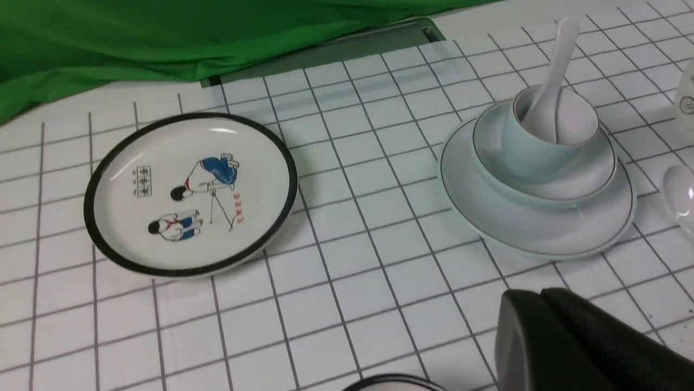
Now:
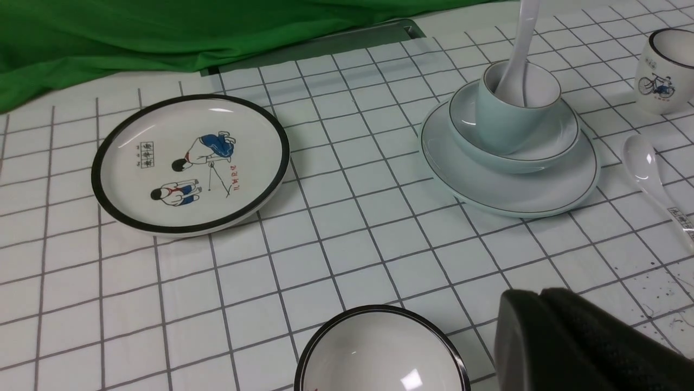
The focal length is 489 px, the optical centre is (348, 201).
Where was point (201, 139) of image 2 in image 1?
[202, 162]
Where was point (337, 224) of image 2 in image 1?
[349, 261]
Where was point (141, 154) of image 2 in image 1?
[137, 181]
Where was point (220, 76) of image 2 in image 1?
[222, 87]
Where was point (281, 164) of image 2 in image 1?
[288, 195]
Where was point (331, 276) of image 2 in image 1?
[342, 322]
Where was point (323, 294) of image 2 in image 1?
[333, 344]
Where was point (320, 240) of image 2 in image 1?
[330, 280]
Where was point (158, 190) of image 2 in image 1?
[156, 222]
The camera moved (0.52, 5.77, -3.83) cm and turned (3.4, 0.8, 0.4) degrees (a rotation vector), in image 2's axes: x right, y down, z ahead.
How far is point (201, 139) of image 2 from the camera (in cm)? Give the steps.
In image 1: (202, 162)
Lens distortion: small
Without the rotation = (202, 162) rotated by (-3.4, -0.8, -0.4) degrees = (195, 192)
Shift in y = 192 - 139 = 53 px
Pixels from centre = 192 - 201 = -9 px
Depth = (focal length × move down - pixels from centre × move ahead) / shift = (489 × 5.77 - (-9) × (-3.83)) / 53 = (2821.53 - 34.47) / 53 = 2787.06 / 53 = 52.6 cm
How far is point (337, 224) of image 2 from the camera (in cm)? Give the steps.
In image 1: (349, 261)
Lens distortion: small
Without the rotation = (349, 261) rotated by (-3.4, -0.8, -0.4) degrees = (343, 291)
Shift in y = 291 - 224 = 67 px
Pixels from centre = 291 - 201 = 90 px
Depth = (focal length × move down - pixels from centre × move ahead) / shift = (489 × 5.77 - 90 × (-3.83)) / 67 = (2821.53 - (-344.7)) / 67 = 3166.23 / 67 = 47.3 cm
